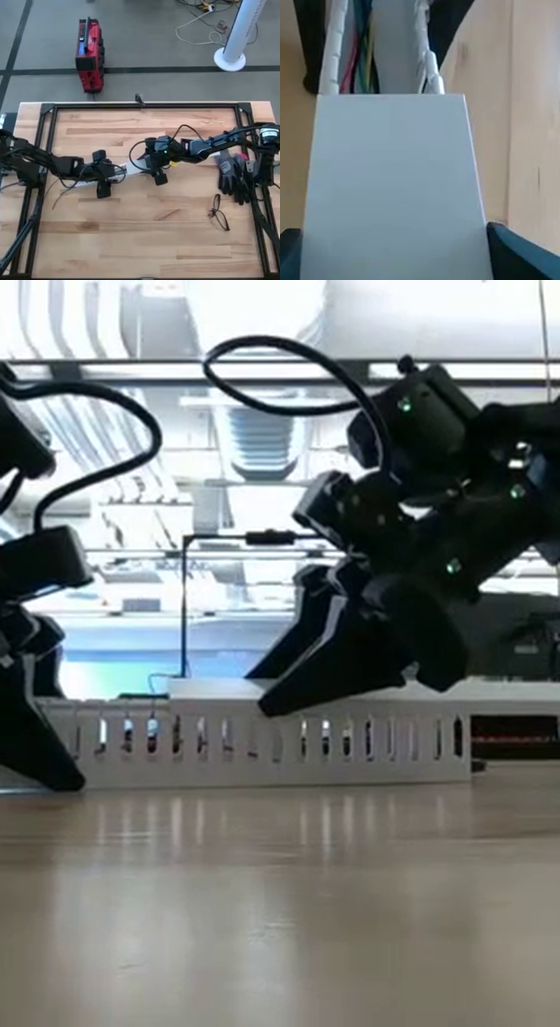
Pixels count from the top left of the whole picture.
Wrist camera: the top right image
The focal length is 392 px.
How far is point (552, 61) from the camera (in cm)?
25.9
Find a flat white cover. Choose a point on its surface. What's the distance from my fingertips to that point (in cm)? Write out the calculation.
Where the fingertips would meet: at (407, 251), depth ≈ 10.9 cm
Flat white cover: at (392, 208), depth ≈ 9.8 cm
Forward = object depth − fingertip depth = 9.8 − 10.9 = -1.1 cm
Right of the fingertips ≈ -0.5 cm
Down from the fingertips ≈ -1.3 cm
Straight-line distance = √(forward² + right² + down²) = √((-1.1)² + (-0.5)² + (-1.3)²) = 1.8 cm
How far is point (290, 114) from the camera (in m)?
0.177
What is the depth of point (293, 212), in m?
0.153
